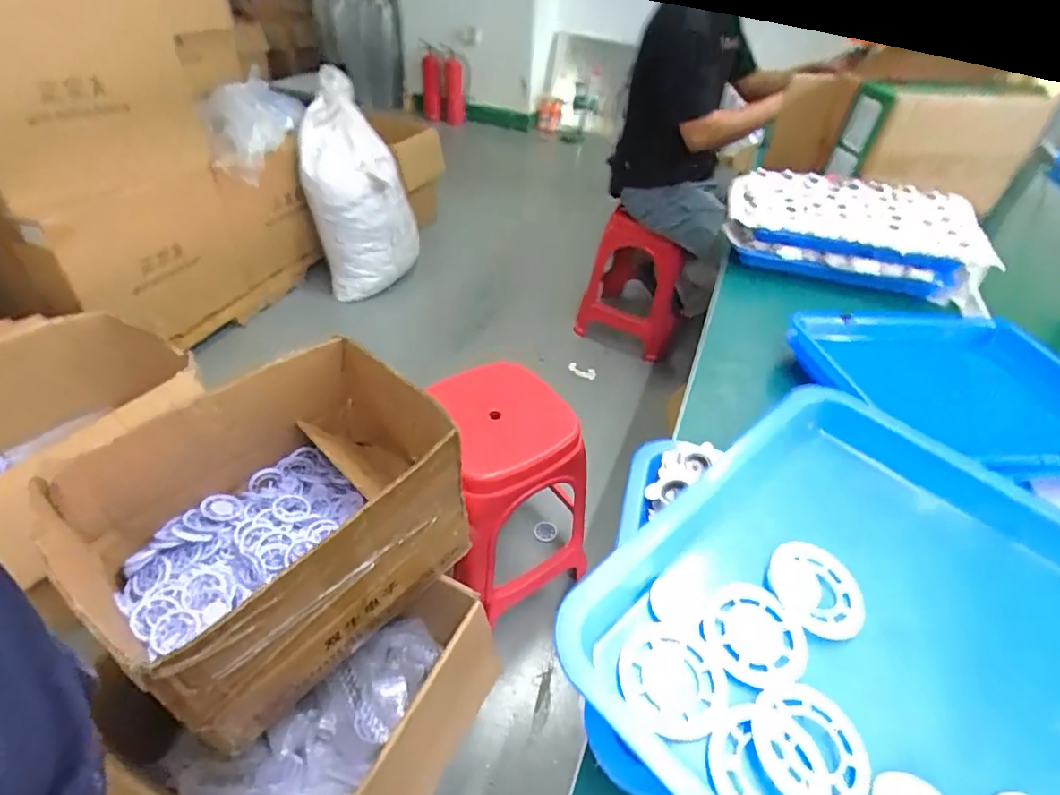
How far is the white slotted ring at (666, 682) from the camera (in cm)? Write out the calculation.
Edge pixels: (671, 625), (671, 741)
Physical span ~ 6.4 cm
Apparent span = 741 - 625 = 116 px
Focal length ~ 540 px
Distance from the camera = focal length * physical span / apparent span = 540 * 6.4 / 116 = 29.8 cm
